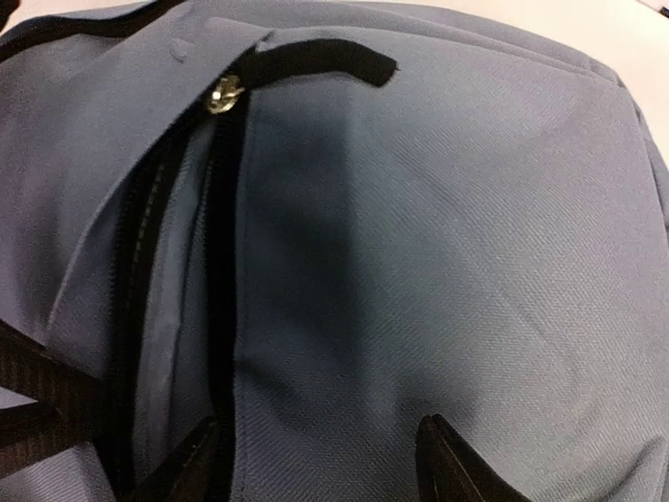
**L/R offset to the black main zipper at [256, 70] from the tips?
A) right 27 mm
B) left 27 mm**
B

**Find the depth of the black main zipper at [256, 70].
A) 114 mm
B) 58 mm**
A

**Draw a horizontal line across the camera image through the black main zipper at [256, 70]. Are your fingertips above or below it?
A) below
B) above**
A

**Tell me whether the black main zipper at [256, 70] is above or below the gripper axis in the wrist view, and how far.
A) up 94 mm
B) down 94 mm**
A

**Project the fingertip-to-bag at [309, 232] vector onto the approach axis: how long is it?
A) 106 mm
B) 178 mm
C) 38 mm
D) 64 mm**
C

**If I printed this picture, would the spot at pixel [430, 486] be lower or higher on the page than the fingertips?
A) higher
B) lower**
B

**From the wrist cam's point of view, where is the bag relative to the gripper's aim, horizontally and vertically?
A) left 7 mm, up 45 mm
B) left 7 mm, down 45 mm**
A

